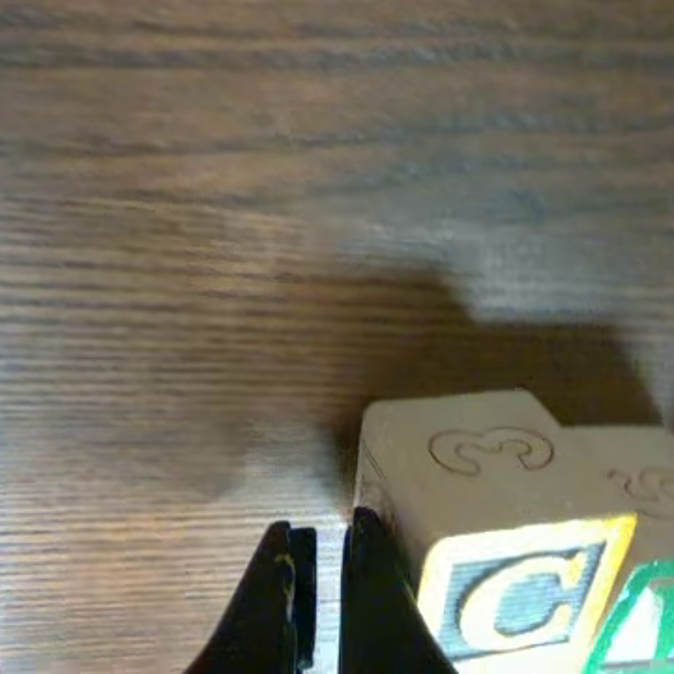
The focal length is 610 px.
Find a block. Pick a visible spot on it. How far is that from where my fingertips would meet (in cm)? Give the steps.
Where the fingertips would meet: at (300, 553), depth ~ 9.5 cm
Block: at (502, 513), depth ~ 8.0 cm
Ahead = object depth - fingertip depth = 8.0 - 9.5 = -1.5 cm
Right of the fingertips ~ 2.7 cm
Down from the fingertips ~ -1.1 cm
Straight-line distance = sqrt(ahead**2 + right**2 + down**2) = sqrt((-1.5)**2 + 2.7**2 + (-1.1)**2) = 3.3 cm
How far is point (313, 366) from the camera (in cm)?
9.4
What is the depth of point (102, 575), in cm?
10.8
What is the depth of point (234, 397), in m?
0.10
